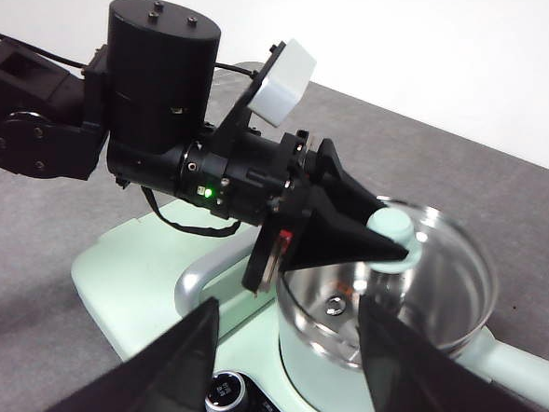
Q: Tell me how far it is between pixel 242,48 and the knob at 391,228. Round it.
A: 0.84m
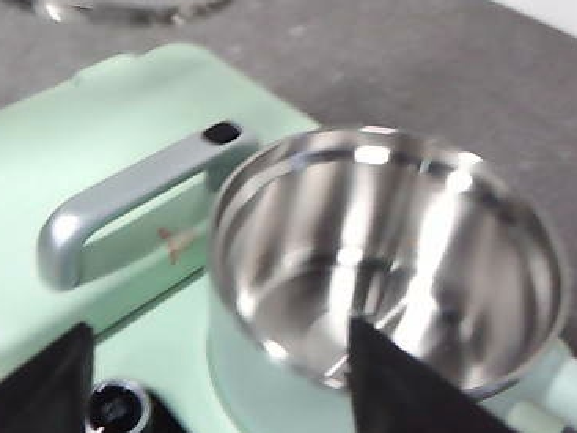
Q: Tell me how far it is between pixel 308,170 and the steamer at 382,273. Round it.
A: 0.07m
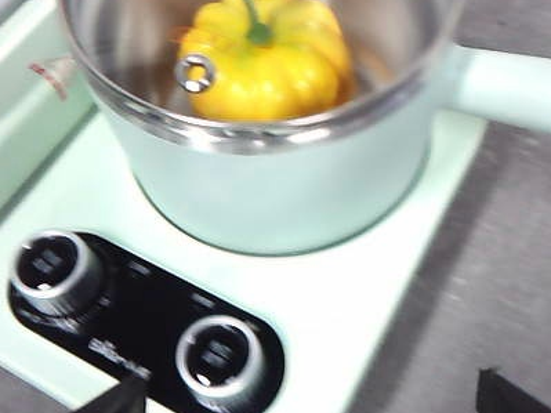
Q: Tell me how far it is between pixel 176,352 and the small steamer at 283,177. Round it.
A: 0.09m
